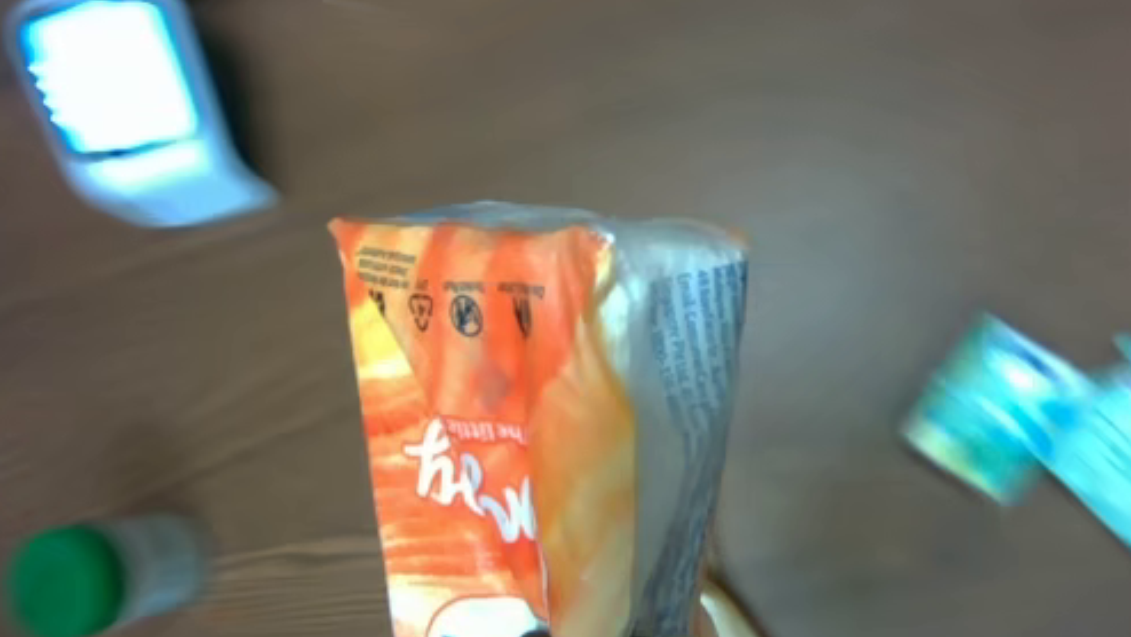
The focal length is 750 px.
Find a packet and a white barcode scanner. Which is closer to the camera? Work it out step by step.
Packet: pixel (566, 564), depth ≈ 8.0 cm
White barcode scanner: pixel (104, 49), depth ≈ 42.1 cm
Depths: 8.0 < 42.1
Closer to the camera: packet
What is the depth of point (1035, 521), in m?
0.38
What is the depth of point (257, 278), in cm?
48.9
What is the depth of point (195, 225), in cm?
50.2
